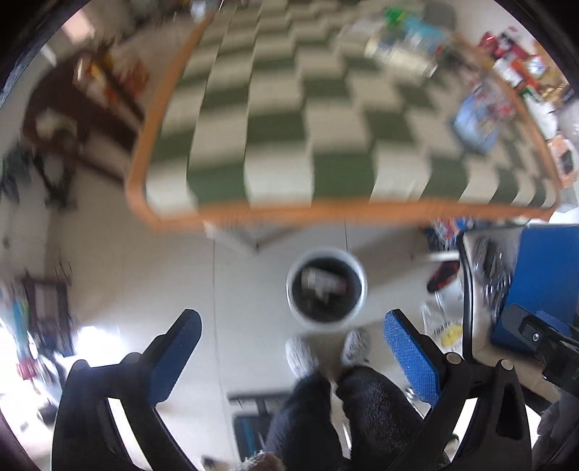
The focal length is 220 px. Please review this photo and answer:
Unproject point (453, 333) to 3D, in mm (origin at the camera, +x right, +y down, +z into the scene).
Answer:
(739, 394, 742)

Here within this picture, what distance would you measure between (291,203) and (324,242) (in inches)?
27.29

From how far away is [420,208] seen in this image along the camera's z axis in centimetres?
26.9

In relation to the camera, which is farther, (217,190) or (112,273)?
(112,273)

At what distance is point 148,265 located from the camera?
93.4cm

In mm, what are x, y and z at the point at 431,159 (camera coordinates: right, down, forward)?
(173, -106, 215)

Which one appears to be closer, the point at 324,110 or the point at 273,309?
the point at 324,110

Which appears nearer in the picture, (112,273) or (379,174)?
(379,174)

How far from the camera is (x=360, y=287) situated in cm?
63.3

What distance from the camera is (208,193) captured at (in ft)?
0.802

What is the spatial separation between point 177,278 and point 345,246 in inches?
30.56

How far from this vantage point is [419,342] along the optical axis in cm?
8.5

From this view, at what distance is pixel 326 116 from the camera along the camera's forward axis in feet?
0.749

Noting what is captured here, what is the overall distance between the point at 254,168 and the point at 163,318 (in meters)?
0.968

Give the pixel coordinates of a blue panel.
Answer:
[546,283]

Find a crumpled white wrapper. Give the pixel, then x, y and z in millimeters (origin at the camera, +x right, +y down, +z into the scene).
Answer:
[320, 283], at (102, 121, 722)

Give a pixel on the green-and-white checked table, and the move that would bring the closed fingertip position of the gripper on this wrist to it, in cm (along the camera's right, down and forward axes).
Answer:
[274,120], offset (-1.8, -18.3, 9.8)

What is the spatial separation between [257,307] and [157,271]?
0.525 m

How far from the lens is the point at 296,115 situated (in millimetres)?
229

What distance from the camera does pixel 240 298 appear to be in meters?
0.904
